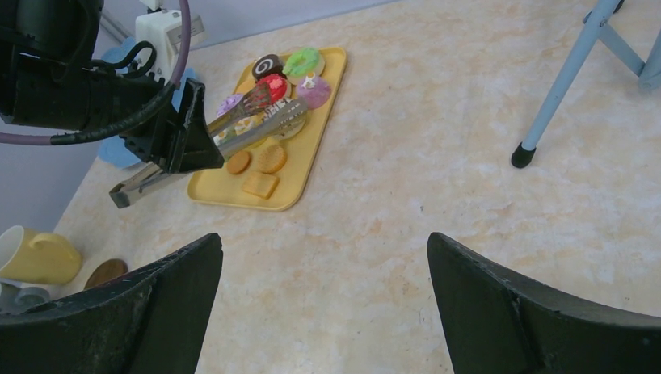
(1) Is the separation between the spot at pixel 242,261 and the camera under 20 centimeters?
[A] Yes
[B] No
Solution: B
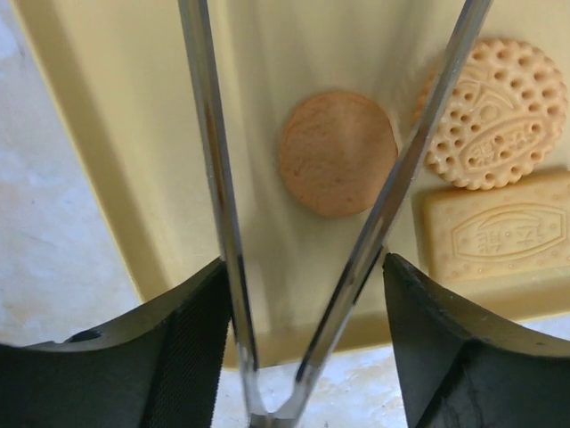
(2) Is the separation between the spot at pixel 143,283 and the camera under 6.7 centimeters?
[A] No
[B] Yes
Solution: A
